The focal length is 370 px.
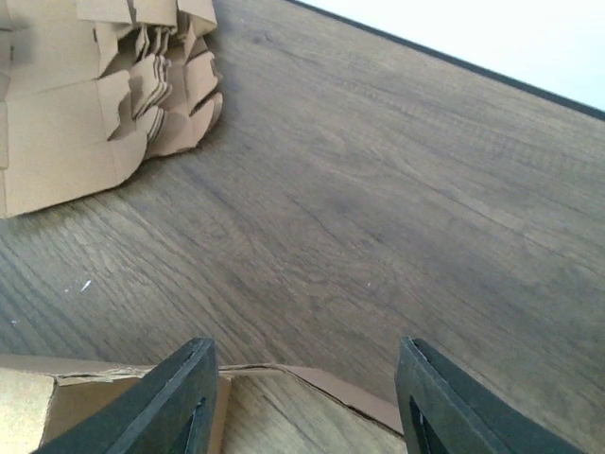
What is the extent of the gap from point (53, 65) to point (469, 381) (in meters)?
0.569

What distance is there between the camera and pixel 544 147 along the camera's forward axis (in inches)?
13.98

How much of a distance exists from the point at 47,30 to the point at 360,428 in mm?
610

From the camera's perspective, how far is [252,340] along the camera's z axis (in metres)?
0.288

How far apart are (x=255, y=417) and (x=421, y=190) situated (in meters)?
0.238

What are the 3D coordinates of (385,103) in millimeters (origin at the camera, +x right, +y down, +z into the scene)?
(93, -136, 407)

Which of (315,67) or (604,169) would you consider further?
(315,67)

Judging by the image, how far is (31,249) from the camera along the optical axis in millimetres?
353

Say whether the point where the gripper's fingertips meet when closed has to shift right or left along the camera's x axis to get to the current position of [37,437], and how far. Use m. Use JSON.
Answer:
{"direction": "left", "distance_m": 0.074}

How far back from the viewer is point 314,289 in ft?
0.998

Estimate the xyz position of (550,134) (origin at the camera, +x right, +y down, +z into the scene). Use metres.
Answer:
(0.248, -0.091, 0.362)

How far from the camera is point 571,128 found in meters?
0.363

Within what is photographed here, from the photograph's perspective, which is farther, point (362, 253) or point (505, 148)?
point (505, 148)

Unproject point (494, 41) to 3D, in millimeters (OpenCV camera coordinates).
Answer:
(218, -209, 410)

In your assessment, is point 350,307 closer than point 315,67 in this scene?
Yes

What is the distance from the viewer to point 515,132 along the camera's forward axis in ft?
1.207

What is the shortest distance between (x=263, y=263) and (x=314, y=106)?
198mm

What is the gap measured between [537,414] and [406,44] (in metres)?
0.435

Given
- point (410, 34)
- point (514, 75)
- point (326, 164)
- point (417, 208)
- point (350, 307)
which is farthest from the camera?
point (410, 34)

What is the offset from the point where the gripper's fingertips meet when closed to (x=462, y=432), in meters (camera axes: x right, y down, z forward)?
(0.026, 0.000, -0.034)

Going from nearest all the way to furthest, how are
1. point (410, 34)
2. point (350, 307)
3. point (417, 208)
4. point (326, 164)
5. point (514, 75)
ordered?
point (350, 307), point (417, 208), point (326, 164), point (514, 75), point (410, 34)

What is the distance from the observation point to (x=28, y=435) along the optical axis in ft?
0.335

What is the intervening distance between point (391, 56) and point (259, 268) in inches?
12.29

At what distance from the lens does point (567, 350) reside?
26.1cm

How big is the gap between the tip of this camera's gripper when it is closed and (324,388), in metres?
0.190

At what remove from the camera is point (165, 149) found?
394 mm

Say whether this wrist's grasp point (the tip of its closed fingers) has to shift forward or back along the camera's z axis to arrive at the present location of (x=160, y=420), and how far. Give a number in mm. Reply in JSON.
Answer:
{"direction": "back", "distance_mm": 31}
